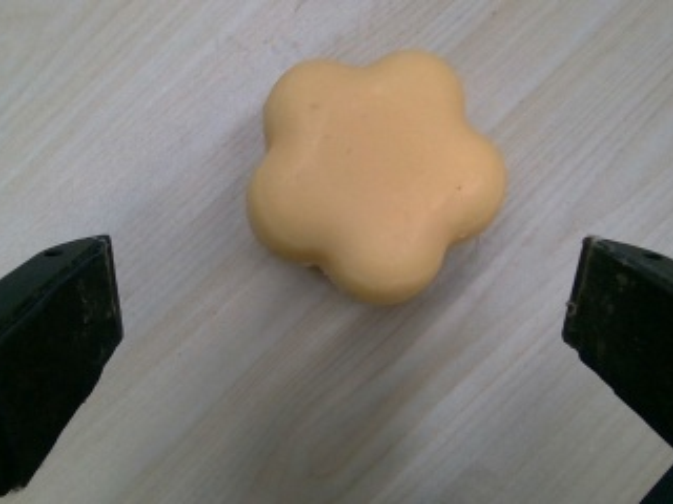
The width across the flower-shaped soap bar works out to 6.1 cm.
